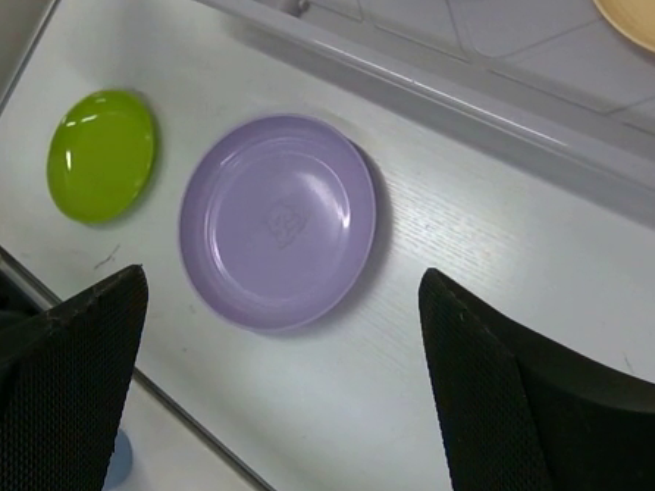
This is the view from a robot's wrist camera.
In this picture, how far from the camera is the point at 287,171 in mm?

540

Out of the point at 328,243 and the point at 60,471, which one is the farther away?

point at 328,243

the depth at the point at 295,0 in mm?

559

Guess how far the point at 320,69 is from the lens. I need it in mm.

545

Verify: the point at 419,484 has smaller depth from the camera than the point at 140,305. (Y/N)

N.

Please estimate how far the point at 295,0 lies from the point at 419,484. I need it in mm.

453

